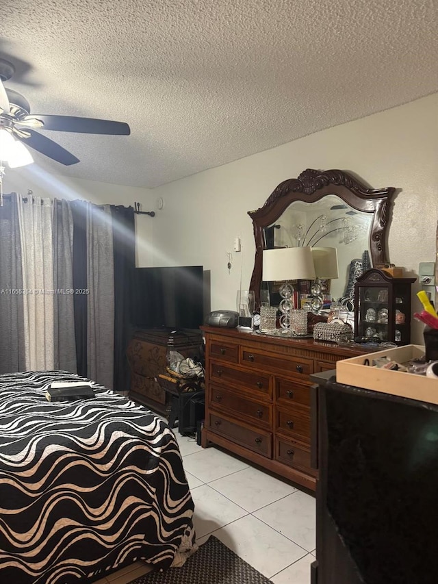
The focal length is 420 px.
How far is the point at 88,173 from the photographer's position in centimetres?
425

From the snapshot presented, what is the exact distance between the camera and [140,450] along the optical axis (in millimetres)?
1925

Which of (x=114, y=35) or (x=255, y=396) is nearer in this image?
(x=114, y=35)

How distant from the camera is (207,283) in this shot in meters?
4.15

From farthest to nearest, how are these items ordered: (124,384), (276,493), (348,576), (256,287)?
(124,384)
(256,287)
(276,493)
(348,576)

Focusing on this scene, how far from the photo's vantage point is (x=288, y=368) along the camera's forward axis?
2.71m

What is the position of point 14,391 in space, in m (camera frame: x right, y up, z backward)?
(-1.23, -0.60, -2.51)

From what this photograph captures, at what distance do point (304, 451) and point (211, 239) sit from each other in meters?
2.21

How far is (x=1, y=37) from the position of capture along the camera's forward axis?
185cm

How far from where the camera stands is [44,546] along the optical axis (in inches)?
65.4

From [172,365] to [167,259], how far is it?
144cm

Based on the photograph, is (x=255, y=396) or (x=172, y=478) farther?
(x=255, y=396)

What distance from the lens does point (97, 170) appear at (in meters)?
4.11

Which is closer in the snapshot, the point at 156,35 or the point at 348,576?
the point at 348,576

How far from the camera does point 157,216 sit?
194 inches

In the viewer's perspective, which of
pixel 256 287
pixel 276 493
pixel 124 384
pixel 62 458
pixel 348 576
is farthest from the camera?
pixel 124 384

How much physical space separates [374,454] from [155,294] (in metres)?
3.62

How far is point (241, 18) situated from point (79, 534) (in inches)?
88.2

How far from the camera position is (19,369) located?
4.05 metres

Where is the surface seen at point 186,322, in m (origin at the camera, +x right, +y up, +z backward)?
(-0.33, -0.31, -4.17)

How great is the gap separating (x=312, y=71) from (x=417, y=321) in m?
1.53

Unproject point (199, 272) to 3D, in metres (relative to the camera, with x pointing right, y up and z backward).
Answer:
(-0.19, 0.19, -4.04)

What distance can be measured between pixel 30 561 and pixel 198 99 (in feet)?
8.04
